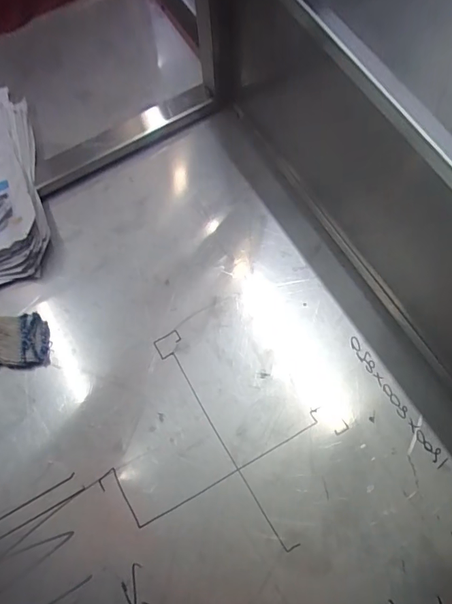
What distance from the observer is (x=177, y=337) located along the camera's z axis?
1.864ft

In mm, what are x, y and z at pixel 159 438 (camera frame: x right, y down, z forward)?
(-83, 174, 504)

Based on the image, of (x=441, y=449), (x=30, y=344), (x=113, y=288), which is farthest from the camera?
(x=113, y=288)

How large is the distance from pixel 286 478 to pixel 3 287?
1.525 feet

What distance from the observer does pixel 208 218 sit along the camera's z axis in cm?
65.4

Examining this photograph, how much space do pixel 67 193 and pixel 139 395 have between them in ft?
1.117

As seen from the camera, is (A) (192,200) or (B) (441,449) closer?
(B) (441,449)

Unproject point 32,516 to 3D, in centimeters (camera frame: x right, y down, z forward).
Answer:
(-23.4, 26.0, 46.8)

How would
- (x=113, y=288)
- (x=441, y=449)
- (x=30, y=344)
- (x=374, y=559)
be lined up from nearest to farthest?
(x=374, y=559) → (x=441, y=449) → (x=30, y=344) → (x=113, y=288)

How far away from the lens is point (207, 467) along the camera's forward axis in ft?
1.599

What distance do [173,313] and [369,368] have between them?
10.63 inches

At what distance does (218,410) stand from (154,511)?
0.145 metres

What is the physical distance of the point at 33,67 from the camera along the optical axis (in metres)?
0.846

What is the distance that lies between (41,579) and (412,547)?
0.427 m

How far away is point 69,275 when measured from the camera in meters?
0.620

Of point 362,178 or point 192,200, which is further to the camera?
point 192,200

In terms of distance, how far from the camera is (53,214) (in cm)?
66.6

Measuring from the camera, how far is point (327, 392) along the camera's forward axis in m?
0.519

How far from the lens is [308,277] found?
0.593 metres

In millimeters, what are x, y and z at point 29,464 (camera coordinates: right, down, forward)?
(-245, 205, 496)

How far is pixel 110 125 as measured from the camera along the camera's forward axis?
0.700 m

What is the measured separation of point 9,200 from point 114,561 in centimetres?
50.9
